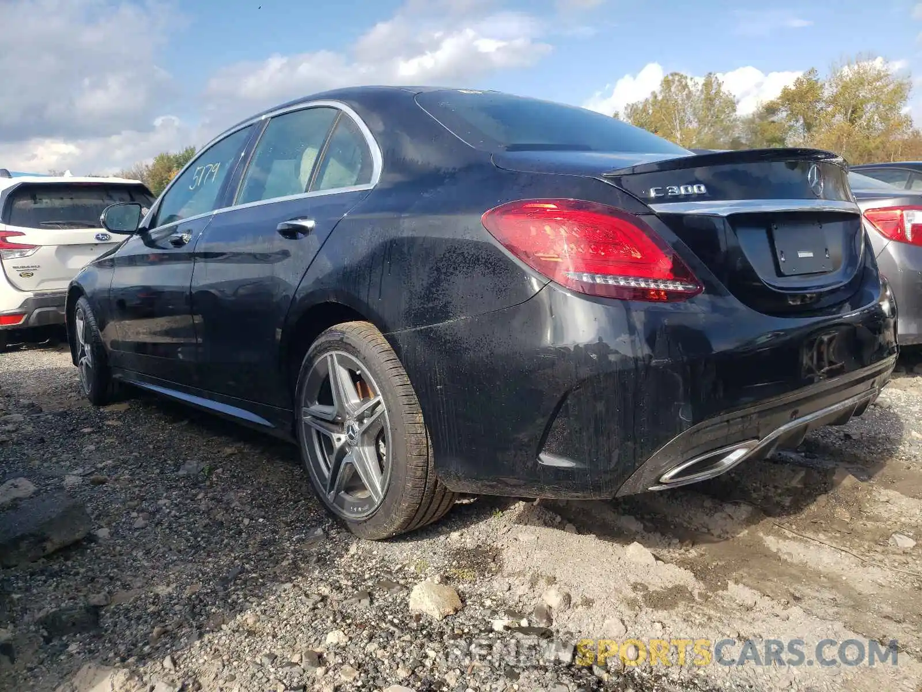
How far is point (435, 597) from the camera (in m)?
2.17
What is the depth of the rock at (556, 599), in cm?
216.2
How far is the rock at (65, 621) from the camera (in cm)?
215.2
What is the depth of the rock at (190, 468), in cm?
347.7
